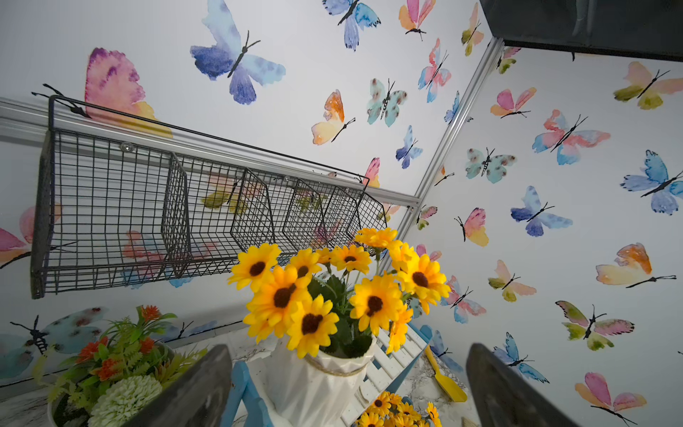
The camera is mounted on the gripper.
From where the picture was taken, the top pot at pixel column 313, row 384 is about 19.8 cm away.
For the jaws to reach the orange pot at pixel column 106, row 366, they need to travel 29.1 cm to the left, 19.6 cm down and 12.2 cm forward.
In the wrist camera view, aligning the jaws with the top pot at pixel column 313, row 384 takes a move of 2.6 cm to the left and 11.6 cm down.
